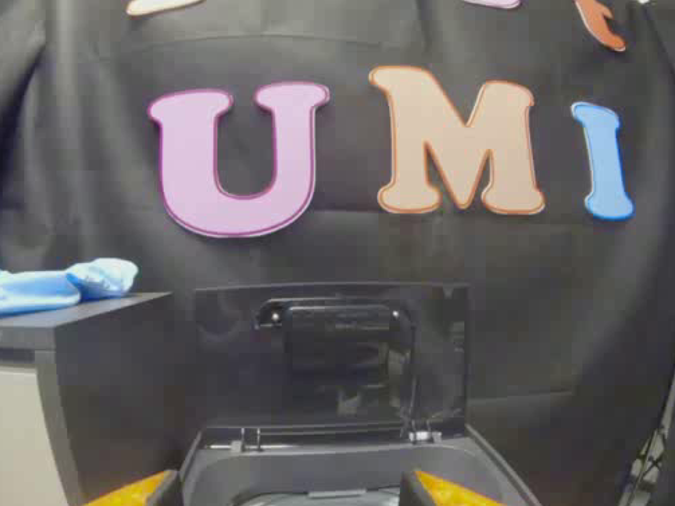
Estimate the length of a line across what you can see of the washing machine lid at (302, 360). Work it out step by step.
Real size ≈ 33.7 cm
Endpoints: (199, 365), (466, 353)
Apparent size = sqrt((466 - 199)^2 + (365 - 353)^2) = 267 px
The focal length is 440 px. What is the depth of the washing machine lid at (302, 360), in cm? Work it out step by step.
Distance = focal length * real size / apparent size = 440 * 33.7 / 267 = 55.5 cm
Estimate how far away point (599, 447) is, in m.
0.80
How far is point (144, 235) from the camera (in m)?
0.72
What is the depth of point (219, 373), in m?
0.53
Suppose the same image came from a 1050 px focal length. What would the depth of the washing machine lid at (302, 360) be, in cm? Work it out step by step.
Distance = focal length * real size / apparent size = 1050 * 33.7 / 267 = 132.5 cm
